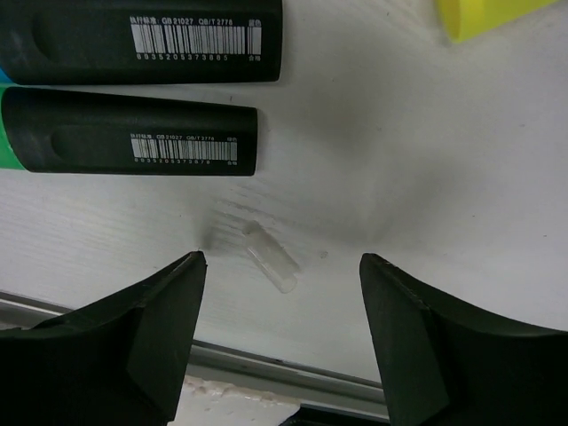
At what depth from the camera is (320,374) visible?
23.6 cm

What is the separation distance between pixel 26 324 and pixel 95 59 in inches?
6.54

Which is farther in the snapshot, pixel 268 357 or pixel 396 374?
pixel 268 357

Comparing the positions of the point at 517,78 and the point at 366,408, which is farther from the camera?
the point at 366,408

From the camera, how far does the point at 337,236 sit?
5.90 inches

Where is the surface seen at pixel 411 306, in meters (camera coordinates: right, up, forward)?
(0.034, -0.025, 0.090)

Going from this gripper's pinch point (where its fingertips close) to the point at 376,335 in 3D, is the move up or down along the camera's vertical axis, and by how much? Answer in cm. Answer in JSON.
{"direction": "down", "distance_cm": 2.4}

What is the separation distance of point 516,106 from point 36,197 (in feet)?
0.576

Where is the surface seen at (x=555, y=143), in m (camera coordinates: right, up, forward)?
(0.097, 0.024, 0.123)

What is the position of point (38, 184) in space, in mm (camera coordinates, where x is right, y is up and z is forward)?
(-91, 10, 130)

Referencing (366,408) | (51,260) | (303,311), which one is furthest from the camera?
(366,408)

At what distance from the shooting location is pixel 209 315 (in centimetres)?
18.5

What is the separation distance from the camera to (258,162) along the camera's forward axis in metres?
0.126

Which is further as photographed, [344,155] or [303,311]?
[303,311]

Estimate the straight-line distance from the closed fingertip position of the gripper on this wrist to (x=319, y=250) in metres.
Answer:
0.019

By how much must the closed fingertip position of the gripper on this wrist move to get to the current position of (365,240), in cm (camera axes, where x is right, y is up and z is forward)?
(3.6, 0.8, 0.3)

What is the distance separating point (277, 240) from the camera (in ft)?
0.494

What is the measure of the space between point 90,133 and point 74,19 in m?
0.031

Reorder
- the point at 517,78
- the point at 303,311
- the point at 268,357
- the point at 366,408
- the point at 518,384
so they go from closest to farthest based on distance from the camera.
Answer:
the point at 518,384
the point at 517,78
the point at 303,311
the point at 268,357
the point at 366,408

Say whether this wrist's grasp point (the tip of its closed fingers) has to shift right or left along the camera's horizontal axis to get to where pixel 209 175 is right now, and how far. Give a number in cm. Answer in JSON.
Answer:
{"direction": "left", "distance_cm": 2.4}

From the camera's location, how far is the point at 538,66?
10.6 cm

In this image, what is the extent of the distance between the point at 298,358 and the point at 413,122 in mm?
160

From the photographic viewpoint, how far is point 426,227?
147 mm

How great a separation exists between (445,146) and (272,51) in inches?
2.80

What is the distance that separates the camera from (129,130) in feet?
0.339

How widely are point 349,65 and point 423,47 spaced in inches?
0.87

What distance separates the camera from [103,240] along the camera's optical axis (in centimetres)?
14.9
